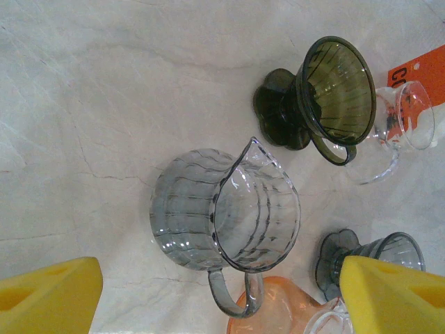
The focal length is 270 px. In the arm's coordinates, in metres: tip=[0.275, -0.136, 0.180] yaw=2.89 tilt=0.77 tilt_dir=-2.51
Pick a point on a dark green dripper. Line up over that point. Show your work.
Dark green dripper: pixel (334, 94)
Spot straight below the gripper: (119, 229)
Offset right in the image ≈ 0.212 m
Offset up in the image ≈ 0.139 m
Image right, in the arm's axes = (cos(yaw), sin(yaw)) = (cos(2.89), sin(2.89)) = (-0.969, 0.249)
Image up, in the arm's axes = (-sin(yaw), cos(yaw)) = (-0.249, -0.969)
Move = offset right × image right + offset up × image up = 0.212 × (-0.969, 0.249) + 0.139 × (-0.249, -0.969) = (-0.240, -0.082) m
New position = tip + move = (0.275, -0.136) + (-0.240, -0.082) = (0.035, -0.218) m
Length of the move = √((-0.240)² + (-0.082)²) = 0.254 m
Lined up before the move (within 0.02 m)? 0.254 ≥ 0.02, so no
